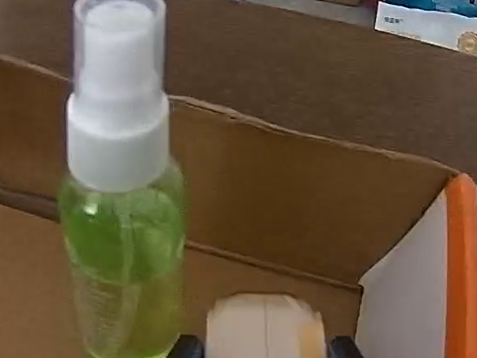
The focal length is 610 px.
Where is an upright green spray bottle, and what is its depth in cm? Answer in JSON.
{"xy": [125, 223], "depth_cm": 13.5}
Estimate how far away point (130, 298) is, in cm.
15.2
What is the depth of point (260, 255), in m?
0.224
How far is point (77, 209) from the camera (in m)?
0.134
